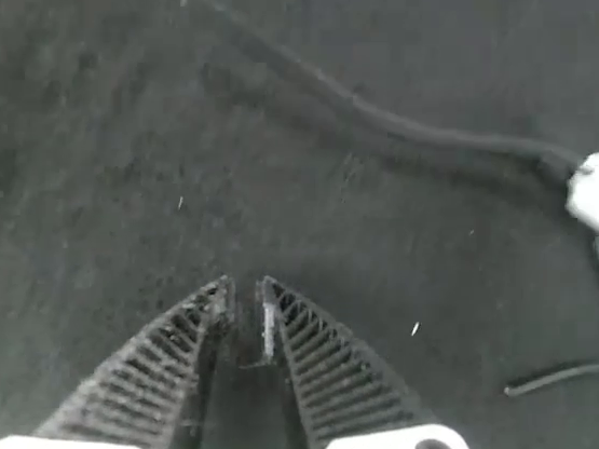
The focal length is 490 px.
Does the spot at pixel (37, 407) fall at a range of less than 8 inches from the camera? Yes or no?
yes
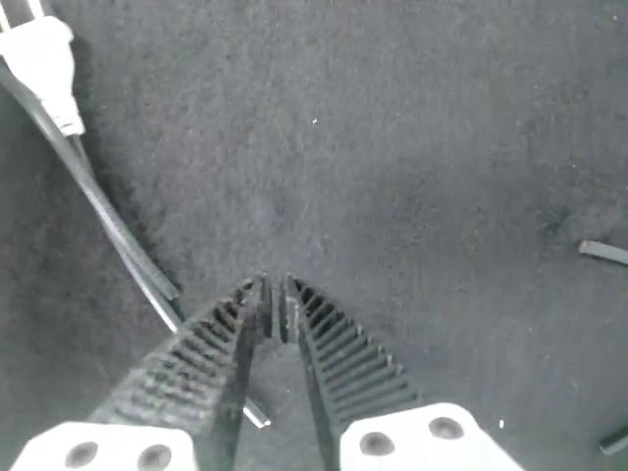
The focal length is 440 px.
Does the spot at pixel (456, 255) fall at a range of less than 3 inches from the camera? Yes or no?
no
